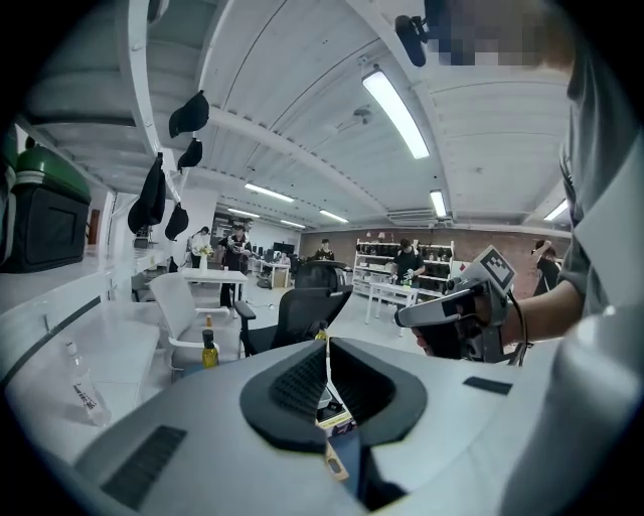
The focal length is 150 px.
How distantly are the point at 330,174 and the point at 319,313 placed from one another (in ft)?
8.87

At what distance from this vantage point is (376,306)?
3929 millimetres

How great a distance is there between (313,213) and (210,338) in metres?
5.19

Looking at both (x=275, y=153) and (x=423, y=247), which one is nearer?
(x=275, y=153)

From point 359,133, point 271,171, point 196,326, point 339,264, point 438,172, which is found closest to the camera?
point 339,264

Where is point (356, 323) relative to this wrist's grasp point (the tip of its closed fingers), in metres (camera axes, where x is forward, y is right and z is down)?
(2.745, 0.635, 1.198)

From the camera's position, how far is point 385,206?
158.67 inches

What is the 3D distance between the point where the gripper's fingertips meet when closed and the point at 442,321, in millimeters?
143

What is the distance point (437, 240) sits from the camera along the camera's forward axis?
12.051 ft

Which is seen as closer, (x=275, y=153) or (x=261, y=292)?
(x=275, y=153)

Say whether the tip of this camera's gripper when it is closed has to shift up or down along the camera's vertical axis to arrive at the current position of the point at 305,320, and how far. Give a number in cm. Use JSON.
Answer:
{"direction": "down", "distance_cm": 27.8}

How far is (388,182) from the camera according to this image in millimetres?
2863

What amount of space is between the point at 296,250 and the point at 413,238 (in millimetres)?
4155

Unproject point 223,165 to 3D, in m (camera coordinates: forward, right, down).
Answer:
(2.698, -2.238, -2.105)

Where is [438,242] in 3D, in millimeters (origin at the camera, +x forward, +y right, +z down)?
(3643, 3175, -496)

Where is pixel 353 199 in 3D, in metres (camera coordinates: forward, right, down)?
(3.955, 0.805, -1.678)

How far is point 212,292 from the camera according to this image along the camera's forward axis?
3147 millimetres

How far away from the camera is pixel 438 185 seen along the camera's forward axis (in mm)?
2429

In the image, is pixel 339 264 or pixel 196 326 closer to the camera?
pixel 339 264

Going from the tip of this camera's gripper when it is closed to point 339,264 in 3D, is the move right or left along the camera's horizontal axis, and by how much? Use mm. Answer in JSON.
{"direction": "right", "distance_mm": 71}

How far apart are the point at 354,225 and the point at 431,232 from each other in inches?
102.95

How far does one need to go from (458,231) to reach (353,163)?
3.36 m

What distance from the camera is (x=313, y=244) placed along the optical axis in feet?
18.55

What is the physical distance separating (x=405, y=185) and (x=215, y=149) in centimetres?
383.7

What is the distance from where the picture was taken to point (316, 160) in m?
2.41

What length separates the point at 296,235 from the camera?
19.523 feet

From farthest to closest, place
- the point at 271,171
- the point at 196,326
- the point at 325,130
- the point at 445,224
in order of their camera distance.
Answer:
1. the point at 445,224
2. the point at 271,171
3. the point at 325,130
4. the point at 196,326
